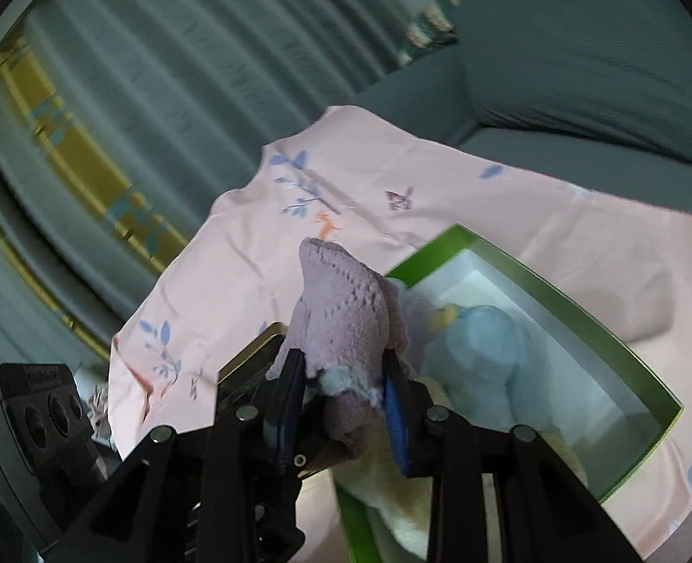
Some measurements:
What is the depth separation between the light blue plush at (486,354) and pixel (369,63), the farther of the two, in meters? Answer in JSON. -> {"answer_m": 0.797}
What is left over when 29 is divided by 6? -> The remainder is 5.
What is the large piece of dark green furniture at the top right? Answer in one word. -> Sofa
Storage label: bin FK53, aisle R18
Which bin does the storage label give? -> The label gives bin FK53.
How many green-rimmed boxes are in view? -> Just one
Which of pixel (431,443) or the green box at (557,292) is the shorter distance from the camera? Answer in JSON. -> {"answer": "pixel (431,443)"}
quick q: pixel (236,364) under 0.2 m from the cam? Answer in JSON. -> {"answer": false}
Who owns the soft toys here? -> Can't tell from the photo
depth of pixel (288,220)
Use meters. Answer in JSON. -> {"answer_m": 0.627}
